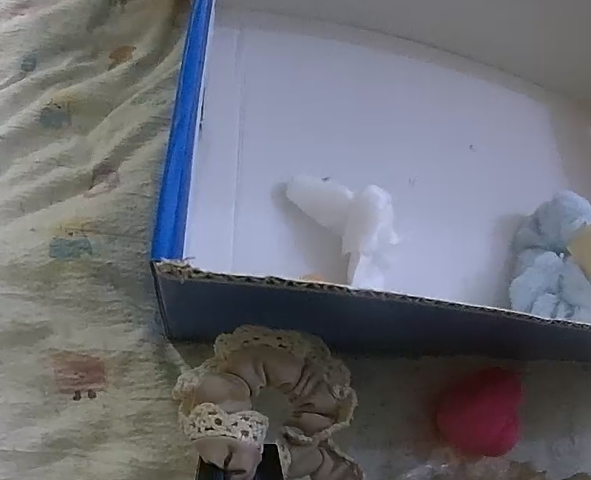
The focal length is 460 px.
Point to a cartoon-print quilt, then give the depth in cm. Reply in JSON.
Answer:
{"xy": [5, 248], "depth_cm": 18.4}

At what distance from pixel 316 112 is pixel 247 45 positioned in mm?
63

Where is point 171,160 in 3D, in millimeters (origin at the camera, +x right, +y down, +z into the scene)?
(-28, -19, 101)

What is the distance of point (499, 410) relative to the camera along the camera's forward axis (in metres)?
0.181

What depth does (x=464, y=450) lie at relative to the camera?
0.197 meters

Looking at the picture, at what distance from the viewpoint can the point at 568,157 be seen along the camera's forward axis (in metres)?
0.304

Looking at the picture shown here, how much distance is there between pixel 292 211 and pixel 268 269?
3.4cm

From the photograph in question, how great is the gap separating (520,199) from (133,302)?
24.1 cm

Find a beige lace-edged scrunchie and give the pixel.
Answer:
[279, 393]

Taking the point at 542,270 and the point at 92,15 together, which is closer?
the point at 542,270

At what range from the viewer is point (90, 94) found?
246mm

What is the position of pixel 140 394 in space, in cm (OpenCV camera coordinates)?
(-6.4, 6.3, 17.2)

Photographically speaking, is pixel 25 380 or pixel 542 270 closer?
pixel 25 380

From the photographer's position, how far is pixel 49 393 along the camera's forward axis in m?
0.162

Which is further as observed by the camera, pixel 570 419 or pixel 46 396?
pixel 570 419

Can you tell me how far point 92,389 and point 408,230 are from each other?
0.578ft

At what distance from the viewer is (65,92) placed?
0.242m

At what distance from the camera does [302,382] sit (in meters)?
0.123

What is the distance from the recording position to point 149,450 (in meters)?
0.163
